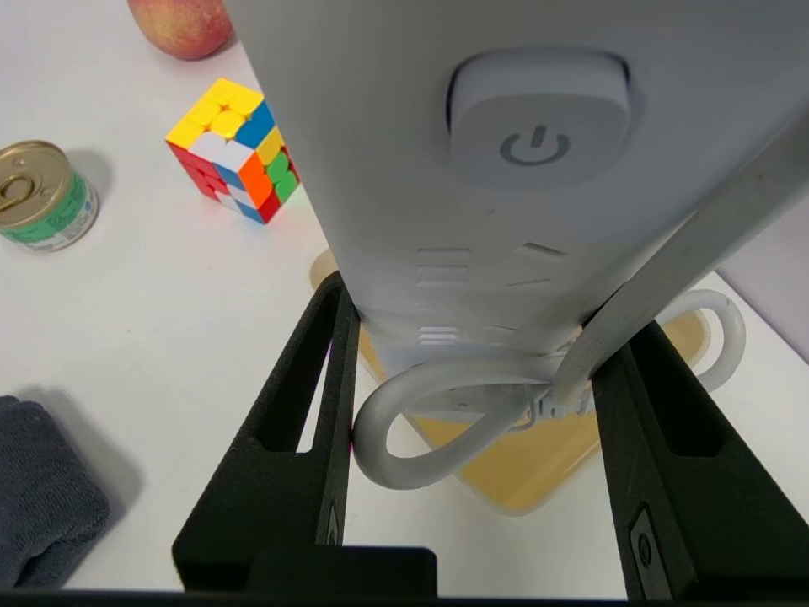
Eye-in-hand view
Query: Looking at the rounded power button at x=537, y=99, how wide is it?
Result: 1.8 centimetres
